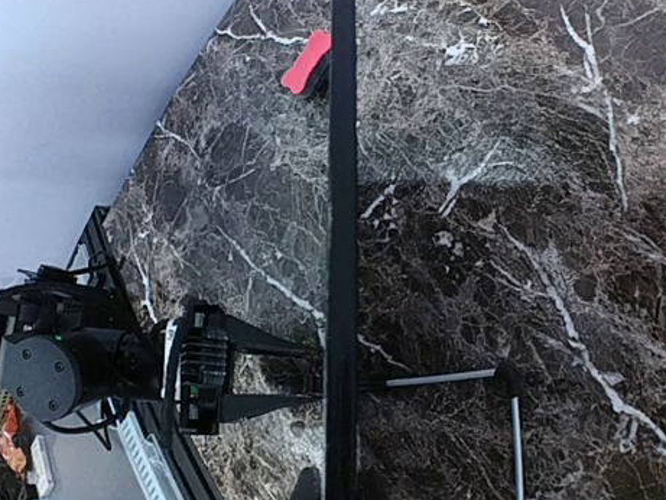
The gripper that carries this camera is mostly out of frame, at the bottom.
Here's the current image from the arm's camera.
The axial distance from the jaws to the red eraser located at (296, 78) is 43.2 centimeters.
Aiming the tool tip at the red eraser located at (296, 78) without moving forward requires 4.2 centimeters to the left and 2.3 centimeters up.
